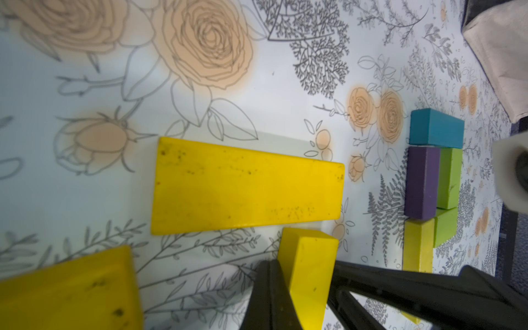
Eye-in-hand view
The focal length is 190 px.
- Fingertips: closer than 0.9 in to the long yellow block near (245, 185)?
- No
